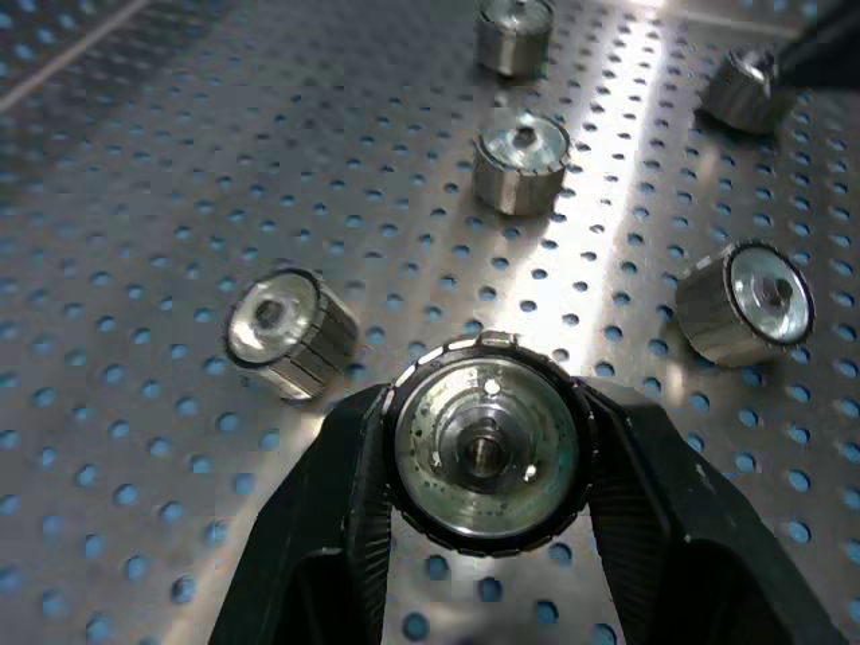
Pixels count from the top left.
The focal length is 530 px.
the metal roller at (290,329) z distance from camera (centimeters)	17.5
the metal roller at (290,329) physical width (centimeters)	4.4
